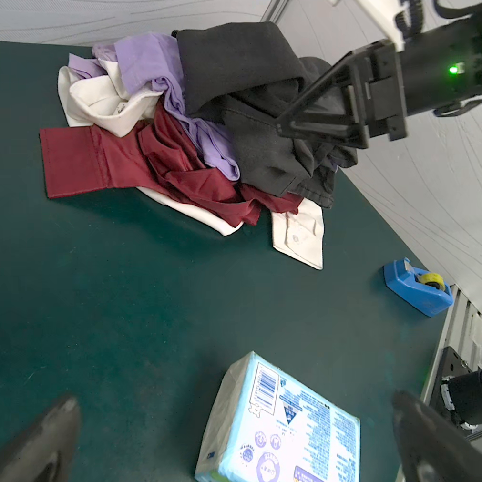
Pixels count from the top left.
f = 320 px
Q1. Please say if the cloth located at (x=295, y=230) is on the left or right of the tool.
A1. Right.

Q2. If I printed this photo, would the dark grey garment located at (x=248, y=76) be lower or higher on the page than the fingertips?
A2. Higher.

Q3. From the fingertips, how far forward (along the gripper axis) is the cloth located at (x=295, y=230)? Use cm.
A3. About 41 cm.

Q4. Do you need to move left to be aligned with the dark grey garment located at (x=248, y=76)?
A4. Nope.

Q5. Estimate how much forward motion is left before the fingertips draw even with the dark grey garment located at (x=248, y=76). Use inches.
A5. About 15 in.

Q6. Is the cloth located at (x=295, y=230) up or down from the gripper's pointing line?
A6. Down.

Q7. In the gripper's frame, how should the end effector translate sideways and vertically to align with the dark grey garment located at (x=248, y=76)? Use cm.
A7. Right by 2 cm and up by 7 cm.

